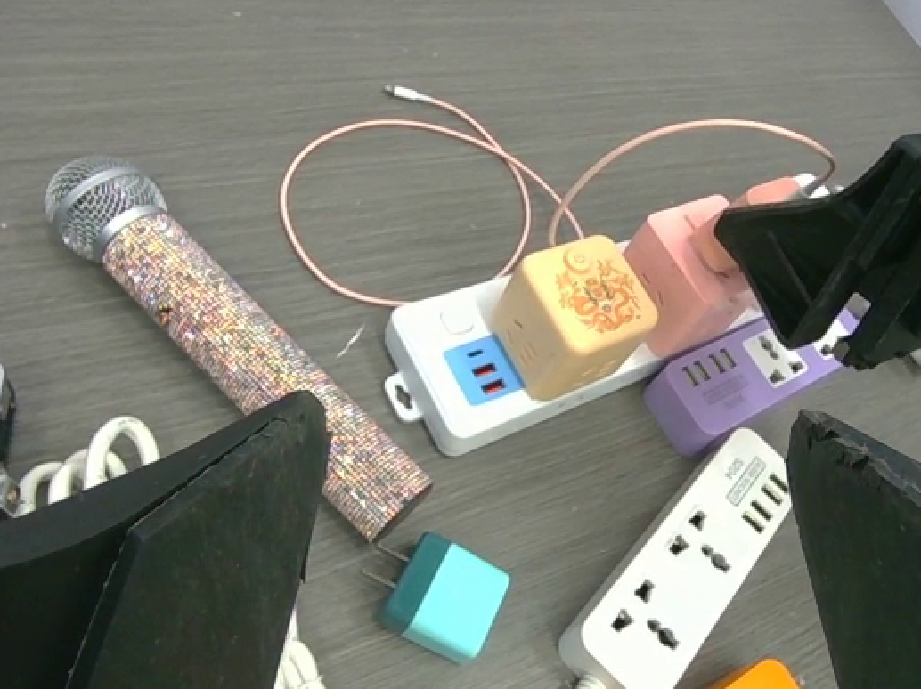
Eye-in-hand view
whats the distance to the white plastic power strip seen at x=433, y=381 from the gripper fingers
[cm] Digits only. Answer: 23.7
